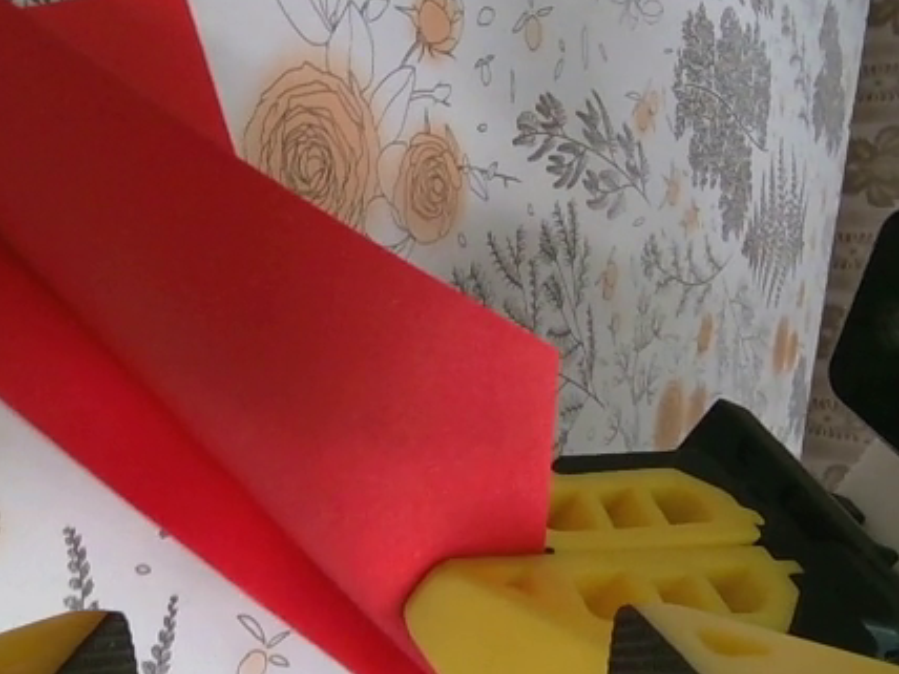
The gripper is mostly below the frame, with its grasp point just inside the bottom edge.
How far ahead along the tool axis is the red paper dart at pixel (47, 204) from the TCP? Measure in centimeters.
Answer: 3.4 cm.
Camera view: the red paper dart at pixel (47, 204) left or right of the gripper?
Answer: Left.
